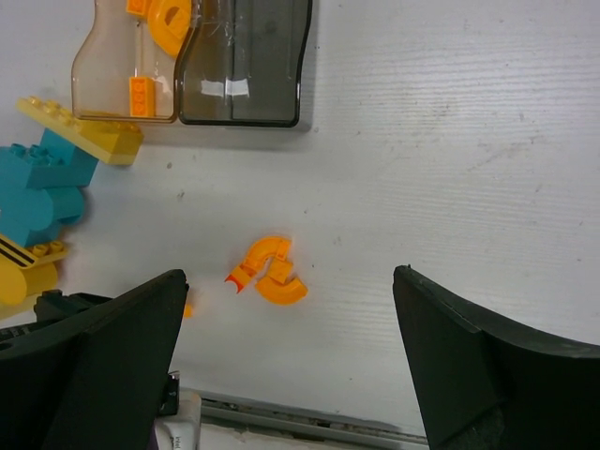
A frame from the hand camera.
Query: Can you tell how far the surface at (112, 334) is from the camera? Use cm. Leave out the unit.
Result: 9.3
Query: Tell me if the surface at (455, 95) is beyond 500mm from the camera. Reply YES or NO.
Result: NO
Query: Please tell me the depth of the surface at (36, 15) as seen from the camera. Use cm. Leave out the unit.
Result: 31.8
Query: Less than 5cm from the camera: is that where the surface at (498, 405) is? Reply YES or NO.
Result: NO
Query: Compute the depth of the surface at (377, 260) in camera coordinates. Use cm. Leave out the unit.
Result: 29.1
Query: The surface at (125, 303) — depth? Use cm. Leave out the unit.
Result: 10.5
